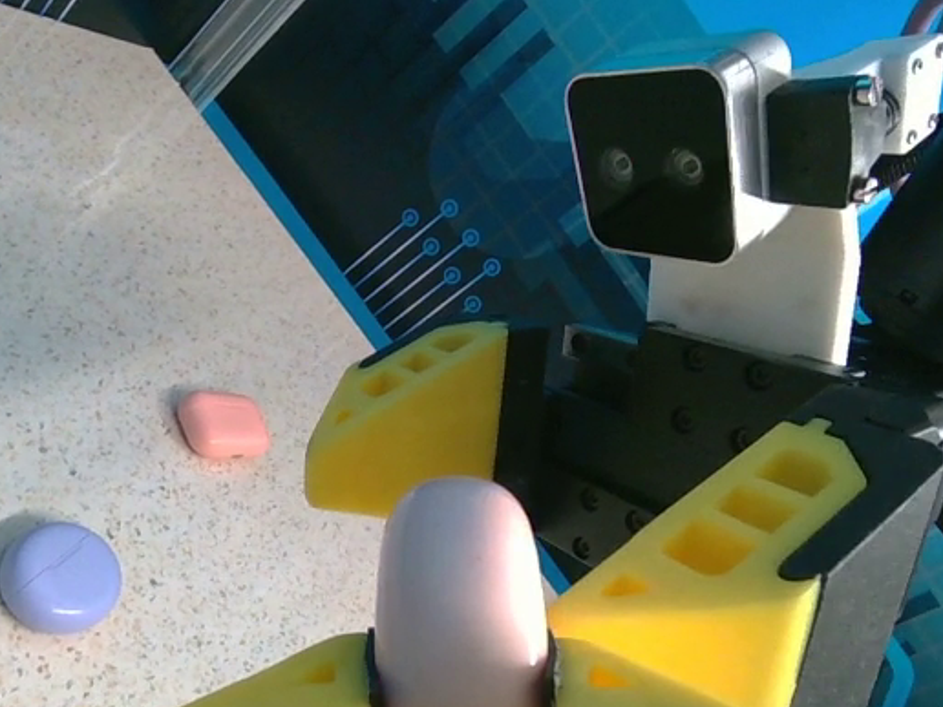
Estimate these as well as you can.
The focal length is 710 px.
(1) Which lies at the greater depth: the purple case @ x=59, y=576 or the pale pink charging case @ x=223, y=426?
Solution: The pale pink charging case.
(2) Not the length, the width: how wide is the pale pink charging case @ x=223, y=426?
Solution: 0.055 meters.
